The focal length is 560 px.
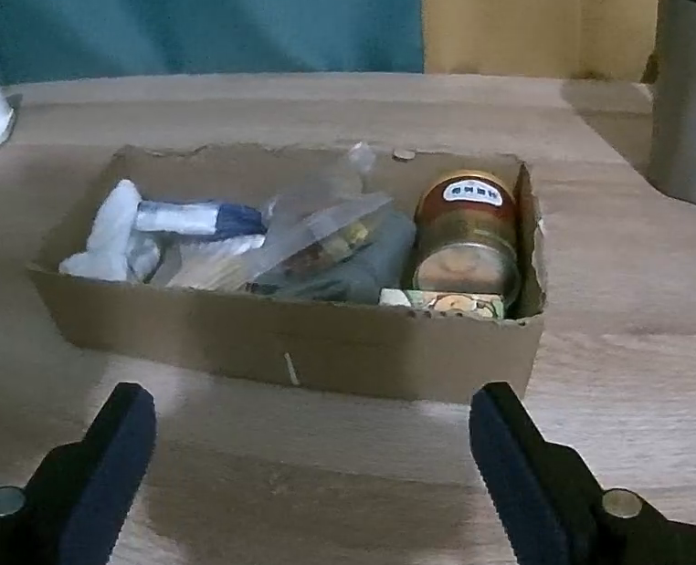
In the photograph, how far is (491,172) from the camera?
30.3 cm

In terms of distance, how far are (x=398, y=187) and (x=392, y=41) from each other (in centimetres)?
29.4

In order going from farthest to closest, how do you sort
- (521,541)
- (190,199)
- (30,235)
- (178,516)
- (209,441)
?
(30,235) > (190,199) > (209,441) > (178,516) > (521,541)

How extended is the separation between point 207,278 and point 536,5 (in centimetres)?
41.5

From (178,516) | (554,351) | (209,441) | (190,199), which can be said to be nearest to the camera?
(178,516)

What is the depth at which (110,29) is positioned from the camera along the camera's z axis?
0.57m

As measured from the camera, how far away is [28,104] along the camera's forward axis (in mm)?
589

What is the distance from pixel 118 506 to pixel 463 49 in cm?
54.8

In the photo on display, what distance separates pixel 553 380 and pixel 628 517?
212 mm

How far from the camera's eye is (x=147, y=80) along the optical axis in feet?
1.97

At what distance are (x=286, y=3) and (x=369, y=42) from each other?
0.10 metres

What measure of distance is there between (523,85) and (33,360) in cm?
49.8

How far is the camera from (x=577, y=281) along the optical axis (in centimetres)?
32.1

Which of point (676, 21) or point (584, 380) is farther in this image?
point (676, 21)

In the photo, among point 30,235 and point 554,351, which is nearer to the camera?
point 554,351

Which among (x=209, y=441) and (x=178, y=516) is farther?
(x=209, y=441)

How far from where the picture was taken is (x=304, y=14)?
0.53 m

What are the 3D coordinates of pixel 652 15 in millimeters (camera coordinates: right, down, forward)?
(330, -274, 484)

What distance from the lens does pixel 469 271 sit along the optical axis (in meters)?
0.27

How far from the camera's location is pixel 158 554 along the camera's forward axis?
0.713ft

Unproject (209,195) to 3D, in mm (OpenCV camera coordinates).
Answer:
(-89, -56, 352)

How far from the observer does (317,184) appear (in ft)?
1.06

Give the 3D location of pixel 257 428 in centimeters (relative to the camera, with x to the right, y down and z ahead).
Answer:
(-4.4, 7.2, 26.6)
